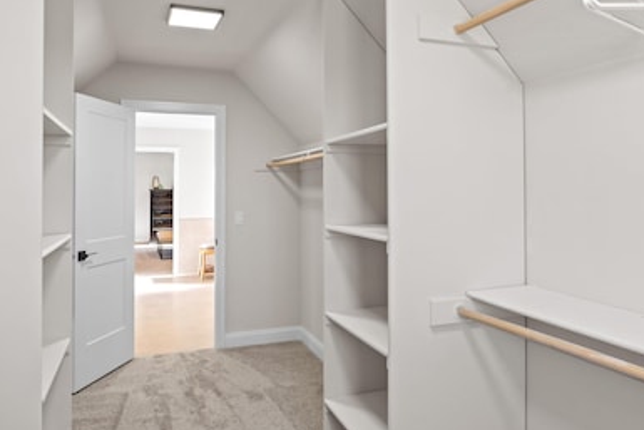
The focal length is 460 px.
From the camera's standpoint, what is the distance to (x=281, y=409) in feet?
10.0

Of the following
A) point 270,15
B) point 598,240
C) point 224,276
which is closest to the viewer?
point 598,240

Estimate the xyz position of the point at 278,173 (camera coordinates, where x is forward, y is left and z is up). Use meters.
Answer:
(4.44, 0.43, 0.41)

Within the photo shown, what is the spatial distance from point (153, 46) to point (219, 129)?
0.95 metres

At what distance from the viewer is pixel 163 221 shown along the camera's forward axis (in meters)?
11.4

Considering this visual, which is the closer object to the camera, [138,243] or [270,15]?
[270,15]

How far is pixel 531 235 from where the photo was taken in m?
1.80

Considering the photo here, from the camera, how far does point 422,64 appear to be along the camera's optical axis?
65.6 inches

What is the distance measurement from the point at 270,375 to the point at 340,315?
5.51ft

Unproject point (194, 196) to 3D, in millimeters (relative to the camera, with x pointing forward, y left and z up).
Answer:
(8264, 2330, 349)

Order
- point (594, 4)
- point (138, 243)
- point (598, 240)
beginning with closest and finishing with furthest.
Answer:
point (594, 4) → point (598, 240) → point (138, 243)

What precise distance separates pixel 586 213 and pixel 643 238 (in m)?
0.20

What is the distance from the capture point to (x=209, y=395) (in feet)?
10.7

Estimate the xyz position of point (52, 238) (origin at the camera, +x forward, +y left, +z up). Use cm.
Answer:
(189, 113, -10)

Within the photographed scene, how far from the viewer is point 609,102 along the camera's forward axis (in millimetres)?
1487

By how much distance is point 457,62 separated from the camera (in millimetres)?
1713

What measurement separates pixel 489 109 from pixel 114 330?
3.28 meters

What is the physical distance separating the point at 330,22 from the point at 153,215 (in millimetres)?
10350

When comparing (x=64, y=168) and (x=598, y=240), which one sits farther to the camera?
(x=64, y=168)

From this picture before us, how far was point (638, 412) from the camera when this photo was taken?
1442mm

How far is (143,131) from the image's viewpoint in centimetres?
822

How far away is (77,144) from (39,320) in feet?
7.35
